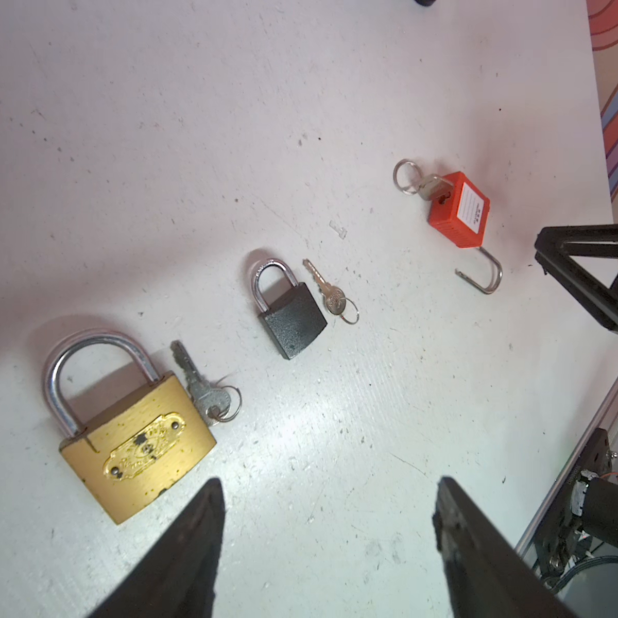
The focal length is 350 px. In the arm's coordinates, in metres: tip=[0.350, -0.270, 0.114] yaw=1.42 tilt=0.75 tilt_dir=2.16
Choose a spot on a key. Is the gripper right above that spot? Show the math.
Key: at (211, 397)
Spot straight below the gripper: (213, 413)
Offset right in the picture ~ -0.001 m
Offset up in the picture ~ 0.008 m
Picture right, in the arm's axes = (cos(yaw), sin(yaw)) = (cos(1.42), sin(1.42)) = (0.150, 0.989)
Picture up, in the arm's axes = (-sin(yaw), cos(yaw)) = (-0.989, 0.150)
Move = offset right * picture right + offset up * picture up = -0.001 * (0.150, 0.989) + 0.008 * (-0.989, 0.150) = (-0.008, 0.000) m
Goal = tip + move = (0.350, -0.270) + (-0.008, 0.000) = (0.342, -0.270) m
Distance to move = sqrt((-0.008)**2 + 0.000**2) = 0.008 m
Lined up (within 0.02 m)? 0.008 < 0.02, so yes
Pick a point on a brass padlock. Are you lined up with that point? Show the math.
Brass padlock: at (139, 445)
Spot straight below the gripper: (213, 413)
Offset right in the picture ~ -0.035 m
Offset up in the picture ~ -0.002 m
Picture right, in the arm's axes = (cos(yaw), sin(yaw)) = (cos(1.42), sin(1.42)) = (0.150, 0.989)
Picture up, in the arm's axes = (-sin(yaw), cos(yaw)) = (-0.989, 0.150)
Move = offset right * picture right + offset up * picture up = -0.035 * (0.150, 0.989) + (-0.002) * (-0.989, 0.150) = (-0.003, -0.035) m
Goal = tip + move = (0.350, -0.270) + (-0.003, -0.035) = (0.347, -0.305) m
Distance to move = sqrt((-0.003)**2 + (-0.035)**2) = 0.035 m
Lined up (within 0.02 m)? 0.035 >= 0.02, so no
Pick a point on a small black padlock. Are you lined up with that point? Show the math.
Small black padlock: at (294, 320)
Spot straight below the gripper: (213, 413)
Offset right in the picture ~ 0.041 m
Offset up in the picture ~ 0.044 m
Picture right, in the arm's axes = (cos(yaw), sin(yaw)) = (cos(1.42), sin(1.42)) = (0.150, 0.989)
Picture up, in the arm's axes = (-sin(yaw), cos(yaw)) = (-0.989, 0.150)
Move = offset right * picture right + offset up * picture up = 0.041 * (0.150, 0.989) + 0.044 * (-0.989, 0.150) = (-0.037, 0.047) m
Goal = tip + move = (0.350, -0.270) + (-0.037, 0.047) = (0.313, -0.223) m
Distance to move = sqrt((-0.037)**2 + 0.047**2) = 0.060 m
Lined up (within 0.02 m)? 0.060 >= 0.02, so no
